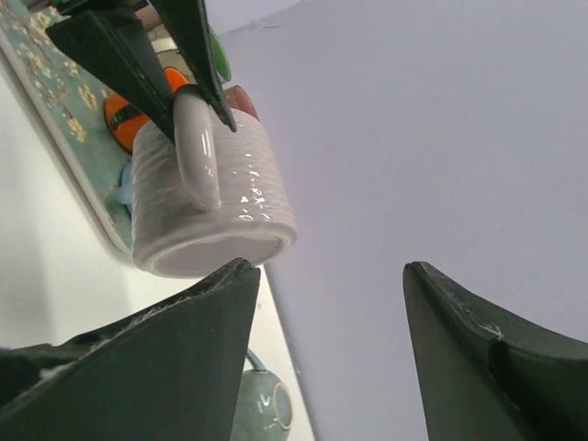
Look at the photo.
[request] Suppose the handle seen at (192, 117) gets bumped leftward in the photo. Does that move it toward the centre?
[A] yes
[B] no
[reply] [B]
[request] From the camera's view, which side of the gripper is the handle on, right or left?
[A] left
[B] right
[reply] [A]
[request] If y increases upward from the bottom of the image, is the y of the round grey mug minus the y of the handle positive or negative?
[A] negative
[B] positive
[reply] [A]
